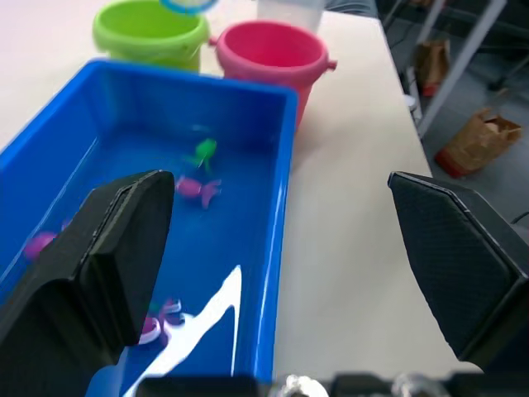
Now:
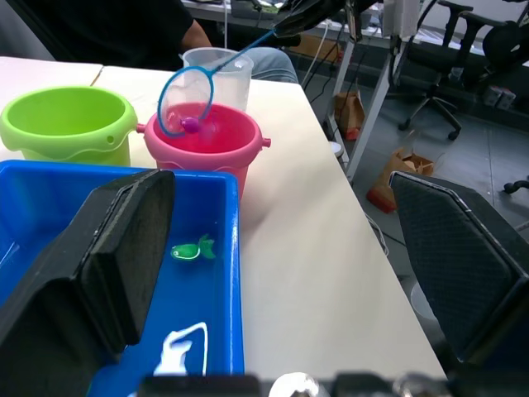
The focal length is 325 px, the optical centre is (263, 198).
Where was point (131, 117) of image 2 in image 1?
[204, 28]
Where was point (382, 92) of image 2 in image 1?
[475, 42]
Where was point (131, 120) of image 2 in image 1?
[205, 32]
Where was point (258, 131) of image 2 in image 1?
[325, 52]
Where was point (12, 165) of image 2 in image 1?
[101, 64]
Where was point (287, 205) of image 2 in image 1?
[344, 135]
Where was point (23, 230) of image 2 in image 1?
[108, 124]
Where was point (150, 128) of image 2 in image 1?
[222, 40]
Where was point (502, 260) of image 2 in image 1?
on the gripper
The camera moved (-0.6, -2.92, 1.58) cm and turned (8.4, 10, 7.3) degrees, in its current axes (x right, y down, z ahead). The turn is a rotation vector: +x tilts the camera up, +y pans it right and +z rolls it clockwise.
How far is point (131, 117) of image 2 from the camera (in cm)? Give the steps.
Match in image 1: (204, 28)
Lens distortion: small
Corrected for the turn = (204, 28) rotated by (-8.4, -10, -7.3) degrees = (130, 90)
Shift in y = 90 - 117 = -27 px
Pixels from centre = 90 - 198 = -108 px
Depth = (focal length × move down - pixels from centre × move ahead) / shift = (325 × (-2.92) - (-108) × 1.58) / (-27) = (-949 - (-170.64)) / (-27) = -778.36 / (-27) = 28.8 cm
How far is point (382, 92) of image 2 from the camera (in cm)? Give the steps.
Match in image 1: (475, 42)
Lens distortion: small
Corrected for the turn = (475, 42) rotated by (-8.4, -10, -7.3) degrees = (377, 89)
Shift in x = 377 - 382 = -5 px, too small to triangulate
Estimated depth ≈ 127.2 cm
